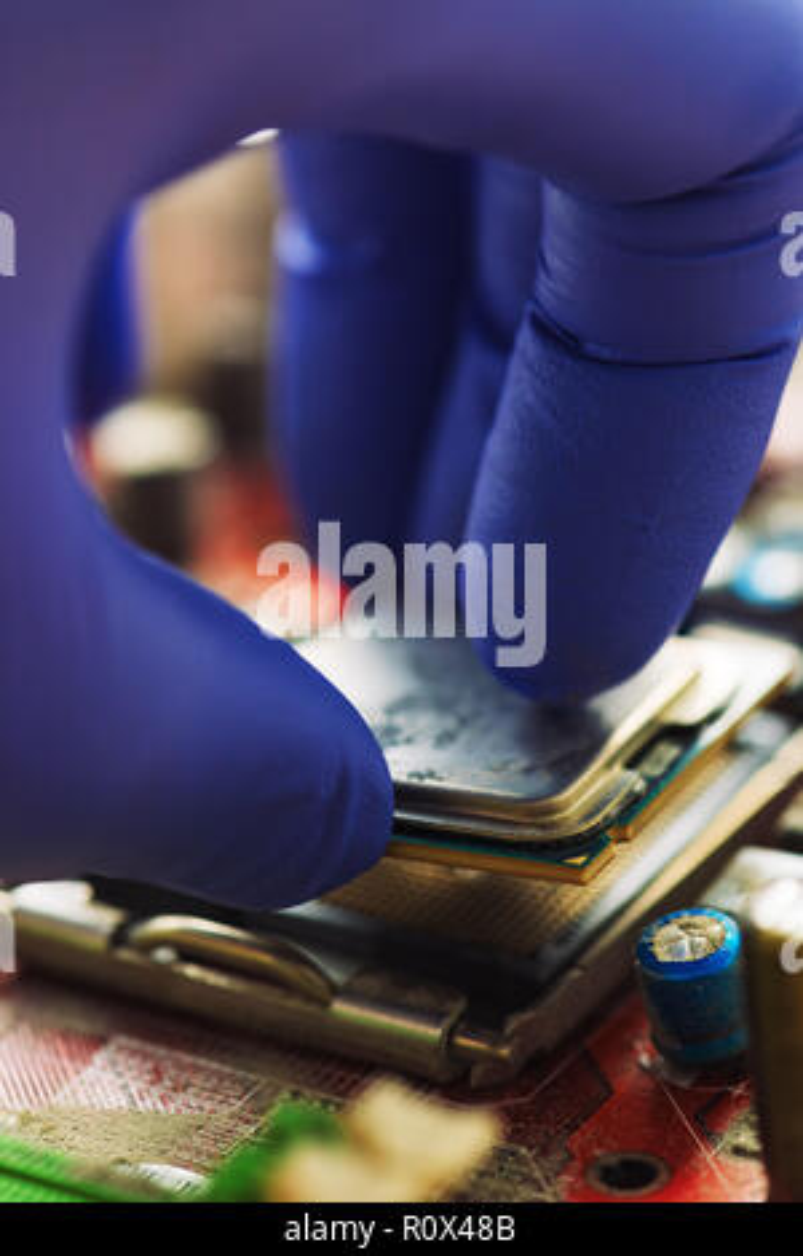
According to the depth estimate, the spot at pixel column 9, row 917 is 20.3cm from the camera.
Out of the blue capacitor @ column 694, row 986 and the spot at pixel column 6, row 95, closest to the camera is the spot at pixel column 6, row 95.
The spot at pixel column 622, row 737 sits 19.0cm from the camera.
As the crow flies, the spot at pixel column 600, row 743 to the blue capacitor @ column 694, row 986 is 2.2cm.
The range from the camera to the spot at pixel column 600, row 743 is 18.9cm.
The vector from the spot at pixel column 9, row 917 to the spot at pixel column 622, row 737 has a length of 5.4cm.
